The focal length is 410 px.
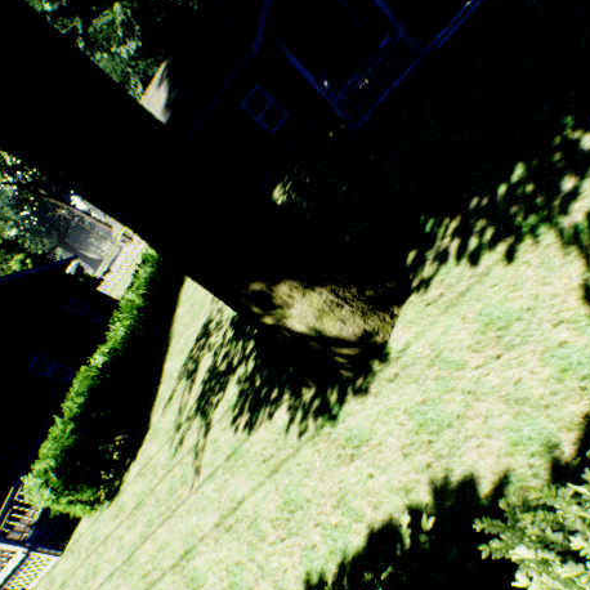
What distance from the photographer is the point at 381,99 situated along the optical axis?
12411 mm

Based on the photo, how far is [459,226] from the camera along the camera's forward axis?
658 centimetres

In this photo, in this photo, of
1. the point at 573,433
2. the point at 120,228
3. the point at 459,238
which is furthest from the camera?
the point at 120,228

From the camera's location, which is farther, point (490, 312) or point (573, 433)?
point (490, 312)

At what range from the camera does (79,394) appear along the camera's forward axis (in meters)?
14.2

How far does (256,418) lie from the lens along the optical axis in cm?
830

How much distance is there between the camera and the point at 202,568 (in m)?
6.89

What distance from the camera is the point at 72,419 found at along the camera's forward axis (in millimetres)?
13252

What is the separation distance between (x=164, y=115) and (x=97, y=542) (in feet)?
53.8

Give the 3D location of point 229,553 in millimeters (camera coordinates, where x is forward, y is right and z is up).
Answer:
(6531, -1060, -4269)

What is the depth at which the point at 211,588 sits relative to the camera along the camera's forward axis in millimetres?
6399

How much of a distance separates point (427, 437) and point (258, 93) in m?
25.8

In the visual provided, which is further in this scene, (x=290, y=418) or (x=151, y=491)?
(x=151, y=491)

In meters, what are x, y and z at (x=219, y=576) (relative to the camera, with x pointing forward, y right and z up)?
(6.41, -1.21, -4.58)

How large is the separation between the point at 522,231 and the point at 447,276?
119 cm

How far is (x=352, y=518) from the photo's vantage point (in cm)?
495

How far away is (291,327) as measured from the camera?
6072 mm

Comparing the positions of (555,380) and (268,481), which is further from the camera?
(268,481)

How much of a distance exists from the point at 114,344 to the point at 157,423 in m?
4.68

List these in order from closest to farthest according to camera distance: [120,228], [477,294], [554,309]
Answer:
[554,309], [477,294], [120,228]

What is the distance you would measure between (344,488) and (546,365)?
304 centimetres

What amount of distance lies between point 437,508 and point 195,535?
5.45m

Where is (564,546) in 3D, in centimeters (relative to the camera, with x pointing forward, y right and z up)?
(243, 180, -168)
